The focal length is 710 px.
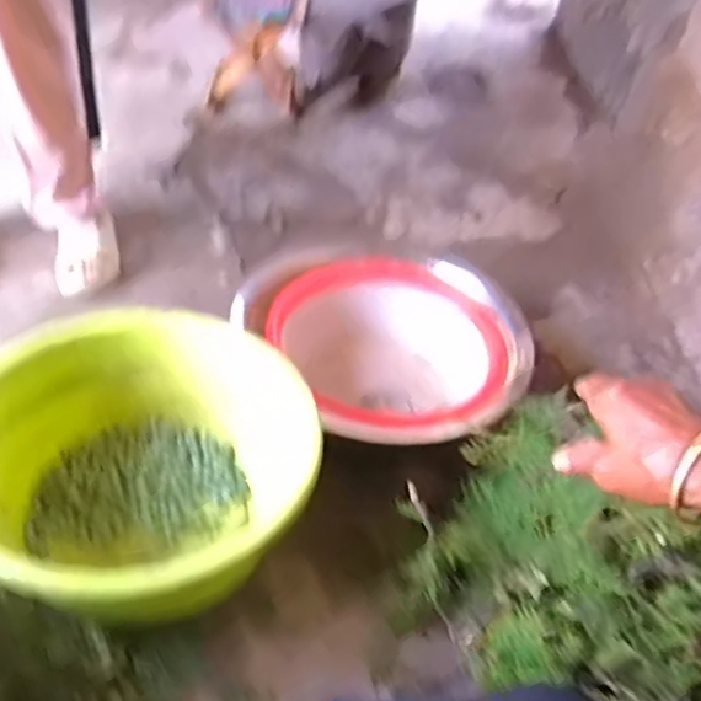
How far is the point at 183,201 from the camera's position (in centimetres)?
155.2

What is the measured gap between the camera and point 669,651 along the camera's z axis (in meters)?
0.854

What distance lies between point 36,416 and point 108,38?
1.561 meters

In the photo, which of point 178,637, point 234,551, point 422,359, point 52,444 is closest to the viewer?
point 234,551

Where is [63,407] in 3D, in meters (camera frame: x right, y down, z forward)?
(-0.411, 0.083, 0.974)

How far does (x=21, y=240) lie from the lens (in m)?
1.314

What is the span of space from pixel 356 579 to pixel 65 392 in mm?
485

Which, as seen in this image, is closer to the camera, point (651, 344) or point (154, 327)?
point (154, 327)

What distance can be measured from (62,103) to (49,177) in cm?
13.8

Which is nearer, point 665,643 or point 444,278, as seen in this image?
point 665,643

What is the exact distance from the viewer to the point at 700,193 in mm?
1414

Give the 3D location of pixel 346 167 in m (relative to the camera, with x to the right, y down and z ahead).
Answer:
(-0.019, -0.424, 1.748)

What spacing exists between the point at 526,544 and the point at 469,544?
71 mm

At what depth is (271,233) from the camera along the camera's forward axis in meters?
1.482

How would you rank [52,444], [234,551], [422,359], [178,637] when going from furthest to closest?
[422,359], [52,444], [178,637], [234,551]

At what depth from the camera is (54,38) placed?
1.124 metres

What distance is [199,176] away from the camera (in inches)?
65.41

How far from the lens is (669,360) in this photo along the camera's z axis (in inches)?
51.24

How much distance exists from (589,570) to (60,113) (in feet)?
3.488

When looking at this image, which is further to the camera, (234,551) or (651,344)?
(651,344)

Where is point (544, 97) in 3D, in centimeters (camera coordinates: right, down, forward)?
(47.9, -62.7, 193.7)

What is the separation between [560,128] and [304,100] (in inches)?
26.00

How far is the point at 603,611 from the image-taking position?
83.6cm
